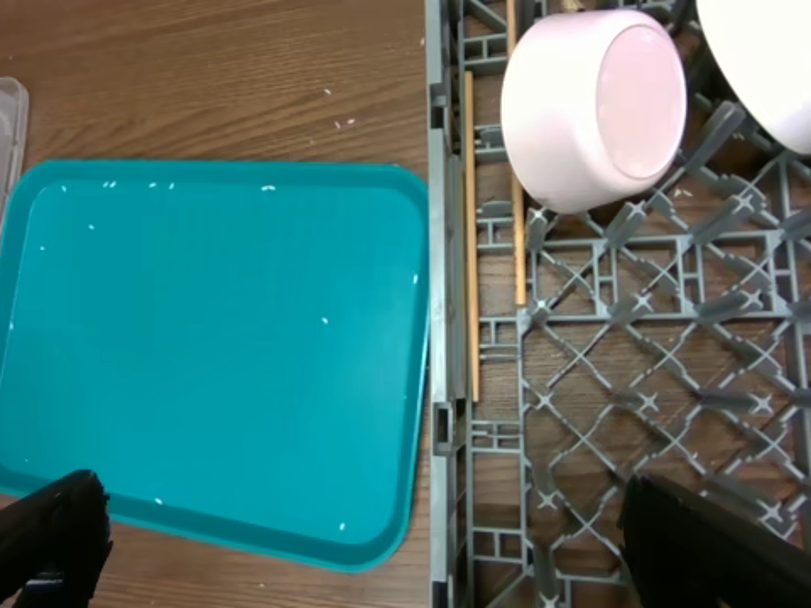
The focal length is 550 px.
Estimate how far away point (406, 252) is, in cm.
42.2
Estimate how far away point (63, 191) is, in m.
0.519
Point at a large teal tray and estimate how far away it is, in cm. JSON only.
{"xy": [203, 352], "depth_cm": 45.6}
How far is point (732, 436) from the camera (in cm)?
34.4
